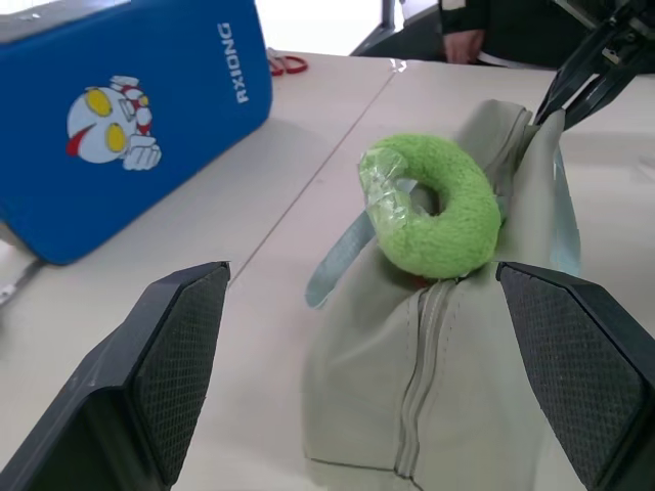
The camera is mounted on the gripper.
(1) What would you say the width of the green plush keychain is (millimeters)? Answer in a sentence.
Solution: The green plush keychain is approximately 54 mm in width.
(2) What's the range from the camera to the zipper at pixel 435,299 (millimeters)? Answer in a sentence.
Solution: The range from the camera to the zipper at pixel 435,299 is 154 mm.
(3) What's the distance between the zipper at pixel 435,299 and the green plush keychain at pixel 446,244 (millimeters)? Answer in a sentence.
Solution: As the crow flies, the zipper at pixel 435,299 to the green plush keychain at pixel 446,244 is 21 mm.
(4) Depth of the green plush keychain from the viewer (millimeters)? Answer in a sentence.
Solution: The z-distance from the camera to the green plush keychain is 154 mm.
